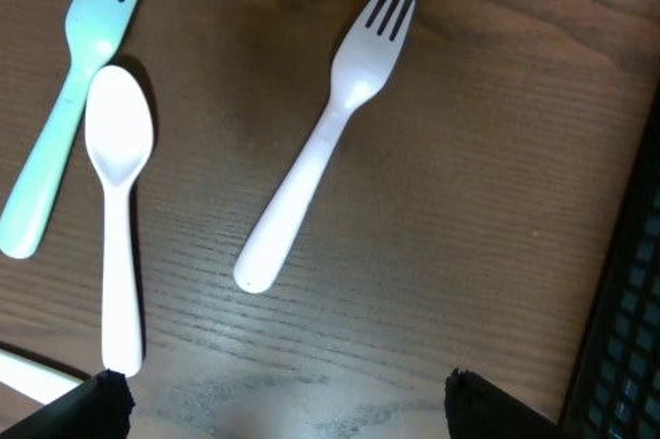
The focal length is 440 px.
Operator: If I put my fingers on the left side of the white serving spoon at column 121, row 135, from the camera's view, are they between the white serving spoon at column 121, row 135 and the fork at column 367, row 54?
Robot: no
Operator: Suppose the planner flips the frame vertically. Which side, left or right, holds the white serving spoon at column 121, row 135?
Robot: left
